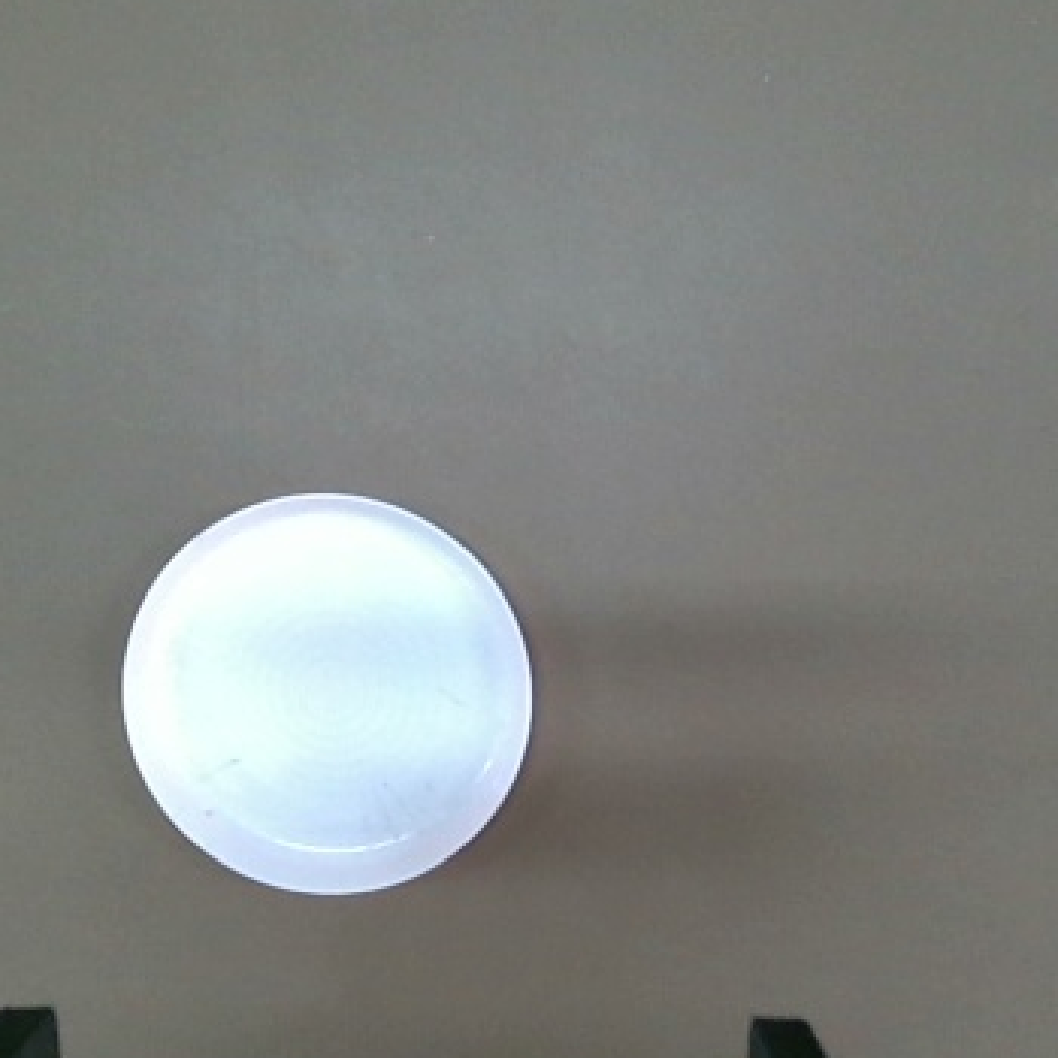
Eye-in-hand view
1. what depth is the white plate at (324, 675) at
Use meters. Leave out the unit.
0.540
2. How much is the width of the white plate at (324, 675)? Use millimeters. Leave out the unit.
182
